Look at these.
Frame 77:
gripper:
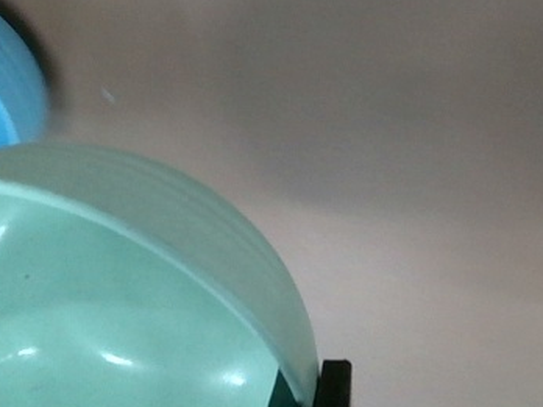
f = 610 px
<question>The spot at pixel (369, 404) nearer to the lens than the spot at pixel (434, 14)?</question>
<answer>no</answer>
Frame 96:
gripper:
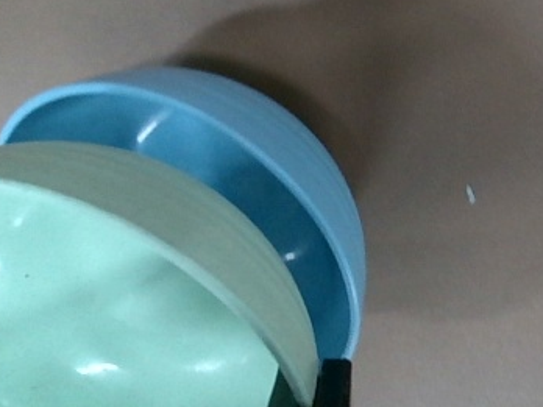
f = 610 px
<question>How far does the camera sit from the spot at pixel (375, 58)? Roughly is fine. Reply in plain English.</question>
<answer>The spot at pixel (375, 58) appears at a camera distance of 20 cm.</answer>
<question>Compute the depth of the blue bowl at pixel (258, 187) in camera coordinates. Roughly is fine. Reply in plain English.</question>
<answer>The blue bowl at pixel (258, 187) sits 23 cm from the camera.</answer>
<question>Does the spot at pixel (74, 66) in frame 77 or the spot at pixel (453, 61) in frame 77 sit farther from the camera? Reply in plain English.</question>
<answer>For the spot at pixel (74, 66) in frame 77 versus the spot at pixel (453, 61) in frame 77, the deeper object is the spot at pixel (74, 66) in frame 77.</answer>
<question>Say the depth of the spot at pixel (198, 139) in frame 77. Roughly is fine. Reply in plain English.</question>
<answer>By my estimate, the spot at pixel (198, 139) in frame 77 is 39 cm from the camera.</answer>
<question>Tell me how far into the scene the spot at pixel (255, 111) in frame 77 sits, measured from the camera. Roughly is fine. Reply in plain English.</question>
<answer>The depth of the spot at pixel (255, 111) in frame 77 is 35 cm.</answer>
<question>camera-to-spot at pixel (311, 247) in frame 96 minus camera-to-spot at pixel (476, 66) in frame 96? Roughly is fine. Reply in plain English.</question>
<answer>The difference in camera distance, the spot at pixel (311, 247) in frame 96 minus the spot at pixel (476, 66) in frame 96, is 5 cm.</answer>
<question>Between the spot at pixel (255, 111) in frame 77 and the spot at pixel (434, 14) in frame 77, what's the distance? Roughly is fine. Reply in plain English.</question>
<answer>The actual distance between the spot at pixel (255, 111) in frame 77 and the spot at pixel (434, 14) in frame 77 is close to 13 cm.</answer>
